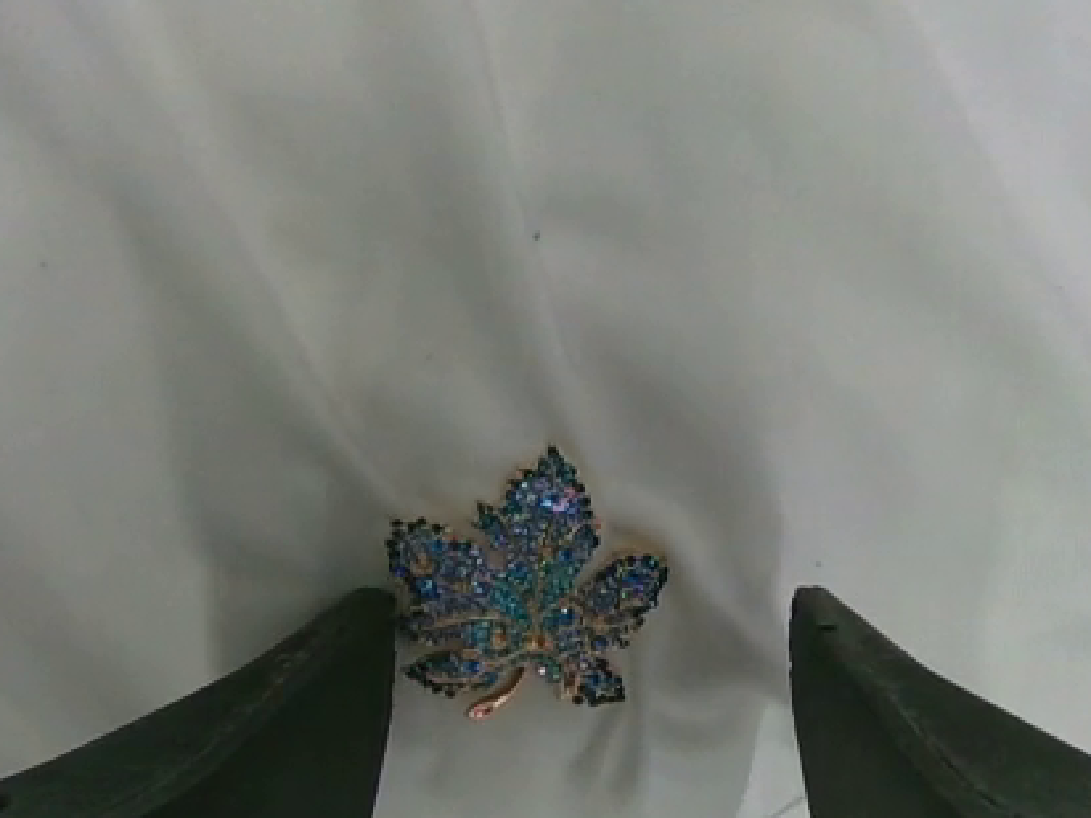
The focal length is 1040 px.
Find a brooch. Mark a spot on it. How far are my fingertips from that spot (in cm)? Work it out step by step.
Where the fingertips would meet: at (586, 614), depth ≈ 14.9 cm
Brooch: at (501, 604), depth ≈ 15.2 cm
Forward = object depth - fingertip depth = 15.2 - 14.9 = 0.3 cm
Right of the fingertips ≈ -1.3 cm
Down from the fingertips ≈ -0.1 cm
Straight-line distance = √(forward² + right² + down²) = √(0.3² + (-1.3)² + (-0.1)²) = 1.3 cm
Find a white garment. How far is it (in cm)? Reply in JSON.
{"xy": [954, 226], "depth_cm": 15.9}
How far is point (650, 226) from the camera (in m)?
0.143
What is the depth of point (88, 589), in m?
0.142
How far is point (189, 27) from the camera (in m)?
0.120
